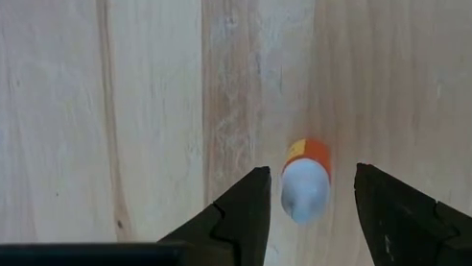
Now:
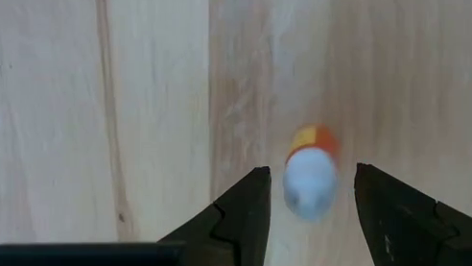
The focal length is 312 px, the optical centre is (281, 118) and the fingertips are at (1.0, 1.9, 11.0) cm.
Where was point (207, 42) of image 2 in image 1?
[201, 61]
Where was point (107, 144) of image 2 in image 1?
[107, 156]
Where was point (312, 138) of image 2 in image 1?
[302, 150]
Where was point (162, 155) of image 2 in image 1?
[159, 165]
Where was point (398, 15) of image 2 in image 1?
[375, 35]
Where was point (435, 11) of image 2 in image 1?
[407, 31]
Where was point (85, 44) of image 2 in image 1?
[88, 63]
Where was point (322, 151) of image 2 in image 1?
[312, 160]
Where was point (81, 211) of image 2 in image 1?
[81, 218]
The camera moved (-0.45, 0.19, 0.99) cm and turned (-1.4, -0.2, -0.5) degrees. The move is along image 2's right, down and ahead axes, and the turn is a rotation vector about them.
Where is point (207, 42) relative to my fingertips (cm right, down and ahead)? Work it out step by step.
Match in image 1: (201, 61)
Lens distortion: small
With the camera's turn undone = (201, 61) rotated by (1.4, 0.2, 0.5) degrees = (202, 52)
Disparity in y = 52 - 42 = 10 px
Pixels from centre = 52 - 118 = -66 px
Depth = (focal length * move down - pixels from centre * move ahead) / disparity = (312 * 0.19 - (-66) * 0.99) / 10 = (59.28 - (-65.34)) / 10 = 124.62 / 10 = 12.5 cm
Right of the camera = (x - centre x) * depth / focal length = (207 - 281) * 12.5 / 312 = -3.0 cm
Down from the camera = (y - centre y) * depth / focal length = (42 - 118) * 12.5 / 312 = -3.0 cm
Offset = (right, down, depth) - fingertips = (-3.0, -3.0, 12.5) - (1.0, 1.9, 11.0) = (-4.0, -4.9, 1.5) cm
If I closed now, would that point be between the fingertips? no
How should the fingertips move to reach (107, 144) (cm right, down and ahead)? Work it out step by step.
Match in image 1: (107, 156)
Lens distortion: small
With the camera's turn undone = (107, 156) rotated by (1.4, 0.2, 0.5) degrees = (109, 147)
Disparity in y = 147 - 144 = 3 px, too small to triangulate
Depth by eye ≈ 13.9 cm
Right of the camera = (x - centre x) * depth / focal length = (107 - 281) * 13.9 / 312 = -7.8 cm
Down from the camera = (y - centre y) * depth / focal length = (144 - 118) * 13.9 / 312 = 1.2 cm
Offset = (right, down, depth) - fingertips = (-7.8, 1.2, 13.9) - (1.0, 1.9, 11.0) = (-8.8, -0.7, 2.9) cm
If I closed now, would that point be between the fingertips? no
